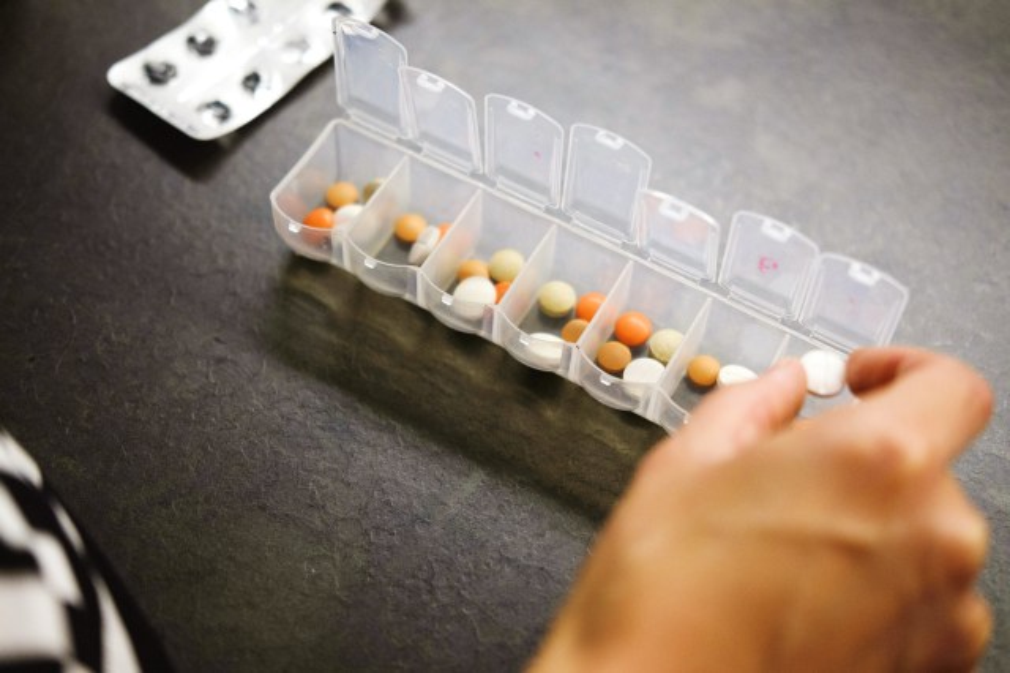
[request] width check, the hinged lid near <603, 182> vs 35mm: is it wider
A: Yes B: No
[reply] B: No
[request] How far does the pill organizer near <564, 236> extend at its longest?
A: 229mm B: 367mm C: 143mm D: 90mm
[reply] C: 143mm
